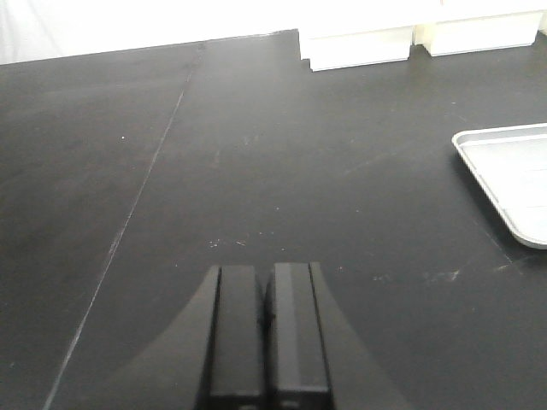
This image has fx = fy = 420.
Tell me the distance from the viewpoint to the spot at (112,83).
roughly 64.5 cm
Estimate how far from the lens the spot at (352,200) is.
roughly 34.9 cm
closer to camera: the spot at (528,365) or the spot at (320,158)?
the spot at (528,365)
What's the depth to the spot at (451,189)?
roughly 34.2 cm
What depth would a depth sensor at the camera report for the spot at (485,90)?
roughly 46.6 cm
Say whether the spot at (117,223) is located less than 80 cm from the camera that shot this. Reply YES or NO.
YES
